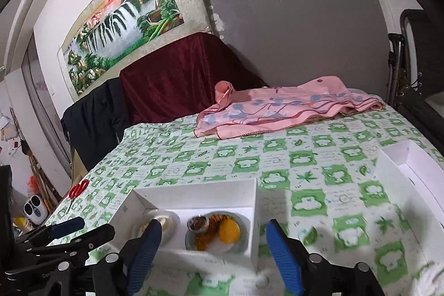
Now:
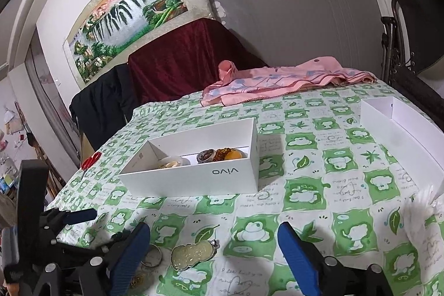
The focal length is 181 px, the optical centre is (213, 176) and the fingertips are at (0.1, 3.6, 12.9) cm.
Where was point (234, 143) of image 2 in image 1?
[231, 202]
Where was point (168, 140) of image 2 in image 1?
[155, 192]
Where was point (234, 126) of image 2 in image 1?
[231, 186]
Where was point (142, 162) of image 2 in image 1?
[127, 215]
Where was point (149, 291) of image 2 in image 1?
out of view
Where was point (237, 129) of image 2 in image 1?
[235, 189]
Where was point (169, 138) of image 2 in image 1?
[157, 190]
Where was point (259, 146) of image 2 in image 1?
[260, 208]
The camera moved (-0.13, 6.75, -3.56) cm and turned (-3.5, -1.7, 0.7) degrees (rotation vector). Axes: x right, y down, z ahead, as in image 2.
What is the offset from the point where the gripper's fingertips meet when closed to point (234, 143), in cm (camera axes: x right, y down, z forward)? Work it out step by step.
Same point in image 1: (231, 202)
Lens distortion: small
With the camera's turn undone = (231, 202) rotated by (3.5, 1.7, -0.7) degrees = (237, 191)
Disparity in y = 191 - 143 = 48 px
Pixels from centre = 191 - 176 = 15 px
Depth = (focal length · move down - pixels from centre · move ahead) / disparity = (181 · 6.75 - 15 · (-3.56)) / 48 = (1221.75 - (-53.4)) / 48 = 1275.15 / 48 = 26.6 cm
Right of the camera ≈ 3.2 cm
Down from the camera ≈ -5.0 cm
Offset = (right, down, depth) - fingertips = (3.2, -5.0, 26.6) - (0.1, 3.6, 12.9) = (3.1, -8.6, 13.7) cm
Between the fingers? no
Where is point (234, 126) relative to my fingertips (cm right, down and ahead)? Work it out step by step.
Same point in image 1: (231, 186)
Lens distortion: small
With the camera's turn undone = (231, 186) rotated by (3.5, 1.7, -0.7) degrees = (236, 175)
Disparity in y = 175 - 126 = 49 px
Pixels from centre = 175 - 176 = -1 px
Depth = (focal length · move down - pixels from centre · move ahead) / disparity = (181 · 6.75 - (-1) · (-3.56)) / 49 = (1221.75 - 3.56) / 49 = 1218.19 / 49 = 24.9 cm
Right of the camera ≈ 2.9 cm
Down from the camera ≈ -7.2 cm
Offset = (right, down, depth) - fingertips = (2.9, -7.2, 24.9) - (0.1, 3.6, 12.9) = (2.8, -10.8, 12.0) cm
Between the fingers? no
